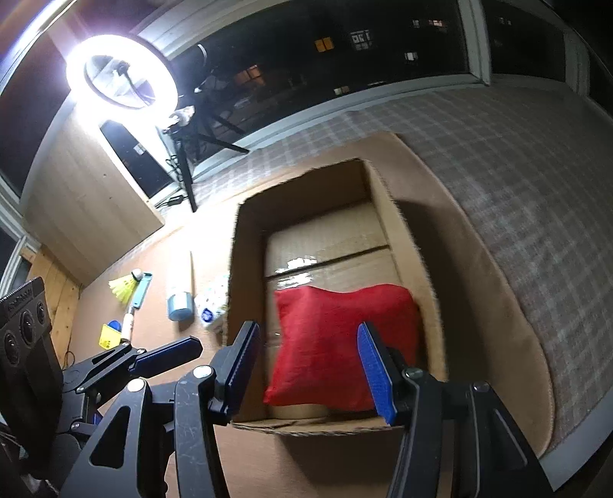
What is the Euclidean distance between the point at (x=288, y=234) and the point at (x=474, y=177)?
(a) 178 millimeters (b) 280 millimeters (c) 442 millimeters (d) 112 millimeters
(b)
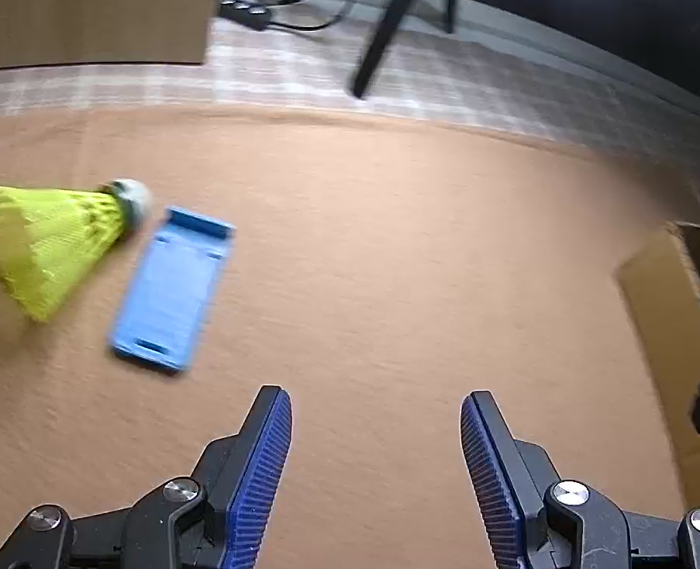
What is the Euclidean distance between the point at (x=95, y=110) and the point at (x=454, y=385)?
(a) 592 millimeters (b) 270 millimeters (c) 123 millimeters (d) 56 millimeters
(b)
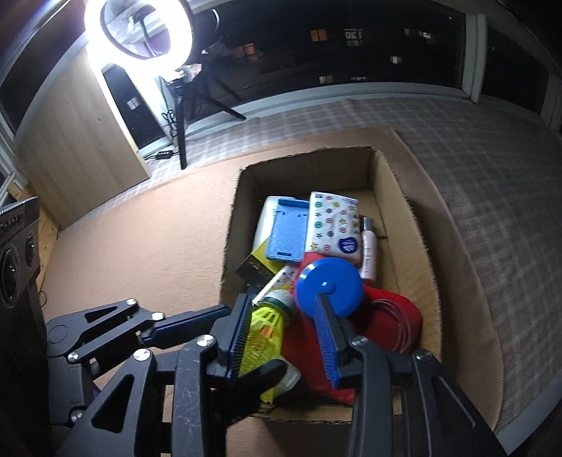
What is the Euclidean distance between the point at (x=301, y=137) and the point at (x=129, y=173)?
(a) 876 millimeters (b) 418 millimeters (c) 200 millimeters (d) 1835 millimeters
(b)
